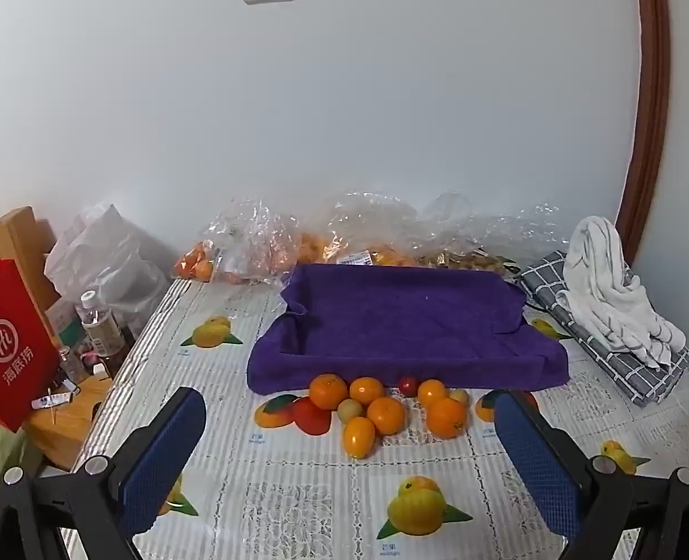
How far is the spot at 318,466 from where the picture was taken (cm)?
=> 29.5 cm.
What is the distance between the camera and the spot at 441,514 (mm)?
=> 246 mm.
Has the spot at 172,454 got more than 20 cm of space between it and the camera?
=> No.
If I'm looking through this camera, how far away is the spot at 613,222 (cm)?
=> 63.7 cm.
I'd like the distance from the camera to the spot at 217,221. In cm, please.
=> 56.1 cm.
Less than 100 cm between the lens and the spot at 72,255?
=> Yes.
